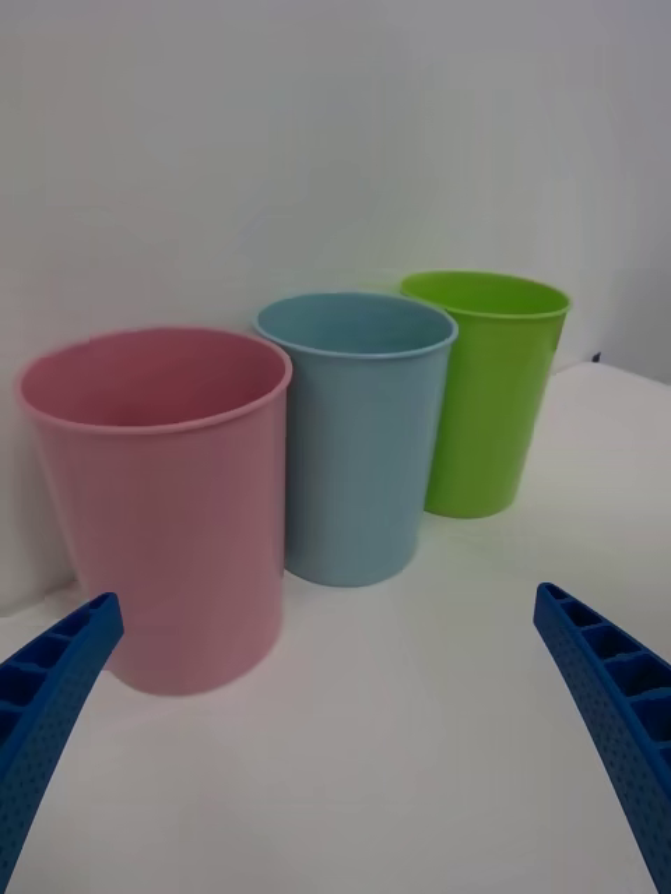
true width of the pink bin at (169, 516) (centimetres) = 14.4
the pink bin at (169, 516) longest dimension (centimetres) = 26.6
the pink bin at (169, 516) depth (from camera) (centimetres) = 31.4
